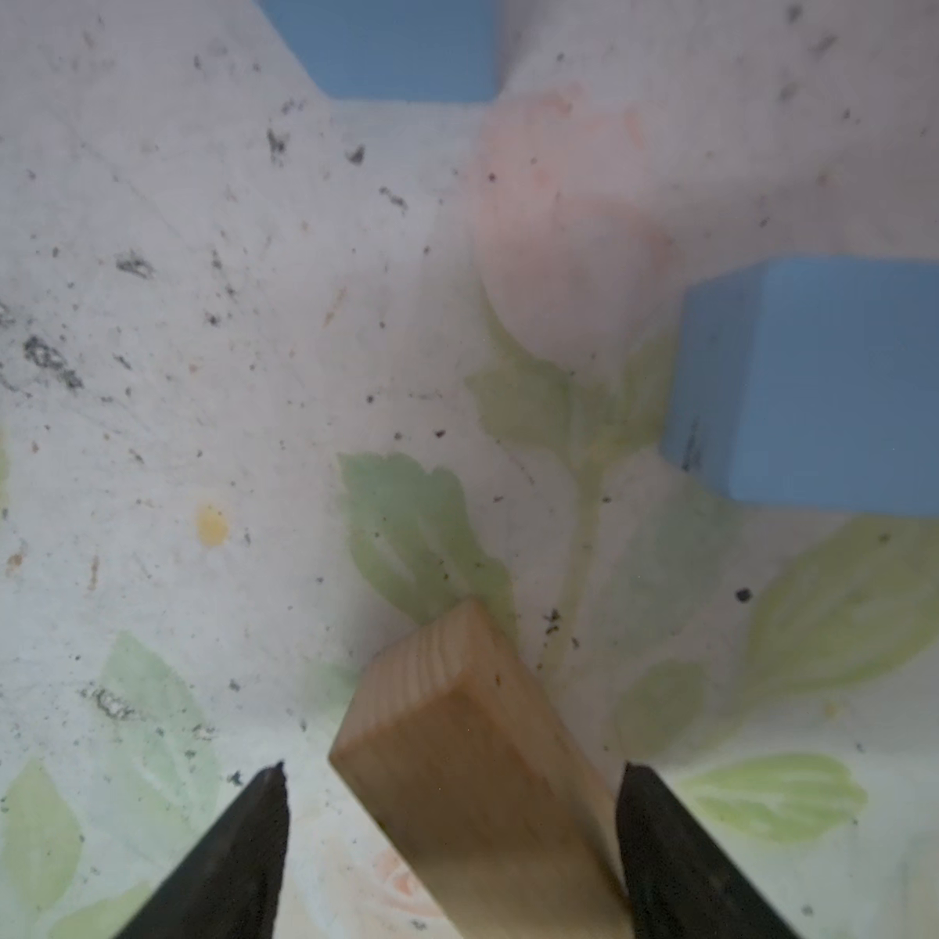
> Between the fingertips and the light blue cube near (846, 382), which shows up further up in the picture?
The light blue cube near (846, 382) is further up in the picture.
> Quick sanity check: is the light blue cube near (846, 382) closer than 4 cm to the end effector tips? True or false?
false
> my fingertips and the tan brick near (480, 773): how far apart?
1.5 cm, roughly.
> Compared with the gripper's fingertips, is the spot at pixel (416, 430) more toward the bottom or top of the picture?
The spot at pixel (416, 430) is closer to the top edge than the gripper's fingertips.
